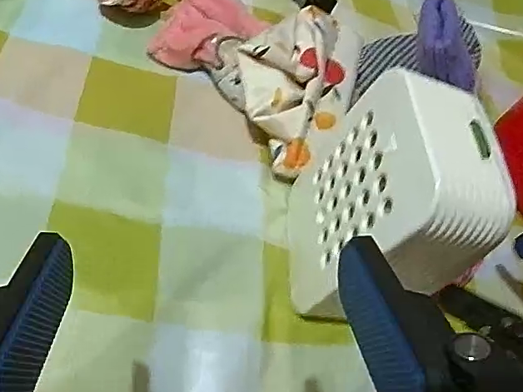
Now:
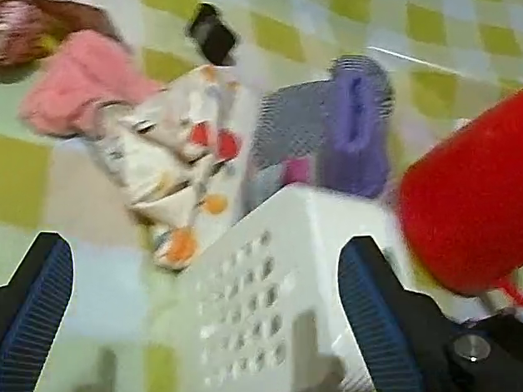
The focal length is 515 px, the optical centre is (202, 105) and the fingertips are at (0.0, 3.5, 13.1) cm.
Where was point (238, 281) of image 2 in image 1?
[347, 162]
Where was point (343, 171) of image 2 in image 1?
[434, 66]
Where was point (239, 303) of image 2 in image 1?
[349, 180]
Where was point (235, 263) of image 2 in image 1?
[343, 148]
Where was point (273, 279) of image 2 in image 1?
[379, 147]
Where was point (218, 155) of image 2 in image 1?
[325, 79]
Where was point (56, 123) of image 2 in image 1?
[180, 56]
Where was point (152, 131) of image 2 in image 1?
[267, 55]
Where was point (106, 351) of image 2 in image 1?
[228, 245]
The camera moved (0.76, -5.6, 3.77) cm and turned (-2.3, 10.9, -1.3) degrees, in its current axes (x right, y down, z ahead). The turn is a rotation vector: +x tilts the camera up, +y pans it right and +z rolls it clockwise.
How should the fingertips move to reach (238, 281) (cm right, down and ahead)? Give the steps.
In image 1: (347, 162)
Lens distortion: small
Without the rotation = (347, 162) rotated by (2.3, -10.9, 1.3) degrees = (244, 142)
Parallax in y = 142 - 281 = -139 px
Pixels from centre = 142 - 105 = 37 px
Depth = (focal length * move down - pixels from centre * move ahead) / parallax = (515 * (-5.6) - 37 * 3.77) / (-139) = (-2884 - 139.49) / (-139) = -3023.49 / (-139) = 21.8 cm
Right of the camera ≈ 1.6 cm
Down from the camera ≈ 7.8 cm
From the fingertips = (right, down, depth) - fingertips = (1.6, 7.8, 21.8) - (0.0, 3.5, 13.1) = (1.6, 4.3, 8.7) cm
Is that point where the fingertips would close? no
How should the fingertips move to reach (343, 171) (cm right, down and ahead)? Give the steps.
In image 1: (434, 66)
Lens distortion: large, but it mostly cancels out here
Without the rotation = (434, 66) rotated by (2.3, -10.9, 1.3) degrees = (326, 52)
Parallax in y = 52 - 171 = -119 px
Pixels from centre = 52 - 105 = -53 px
Depth = (focal length * move down - pixels from centre * move ahead) / parallax = (515 * (-5.6) - (-53) * 3.77) / (-119) = (-2884 - (-199.81)) / (-119) = -2684.19 / (-119) = 22.6 cm
Right of the camera ≈ 6.4 cm
Down from the camera ≈ 3.0 cm
From the fingertips = (right, down, depth) - fingertips = (6.4, 3.0, 22.6) - (0.0, 3.5, 13.1) = (6.4, -0.5, 9.5) cm
Is that point where the fingertips would close? no
